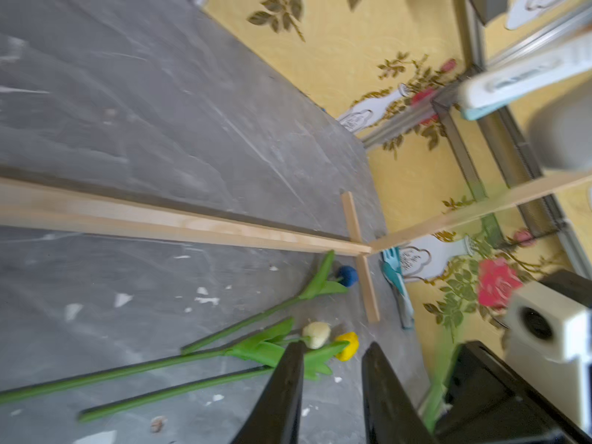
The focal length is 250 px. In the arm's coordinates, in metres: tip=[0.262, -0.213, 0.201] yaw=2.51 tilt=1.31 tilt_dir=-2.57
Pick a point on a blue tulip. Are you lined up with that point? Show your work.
Blue tulip: at (346, 275)
Spot straight below the gripper: (124, 386)
Offset right in the image ≈ 0.272 m
Offset up in the image ≈ 0.177 m
Image right, in the arm's axes = (cos(yaw), sin(yaw)) = (cos(2.51), sin(2.51)) = (-0.807, 0.590)
Image up, in the arm's axes = (-sin(yaw), cos(yaw)) = (-0.590, -0.807)
Move = offset right × image right + offset up × image up = 0.272 × (-0.807, 0.590) + 0.177 × (-0.590, -0.807) = (-0.324, 0.018) m
Goal = tip + move = (0.262, -0.213) + (-0.324, 0.018) = (-0.062, -0.195) m
Length of the move = √((-0.324)² + 0.018²) = 0.324 m
Lined up (within 0.02 m)? 0.324 ≥ 0.02, so no
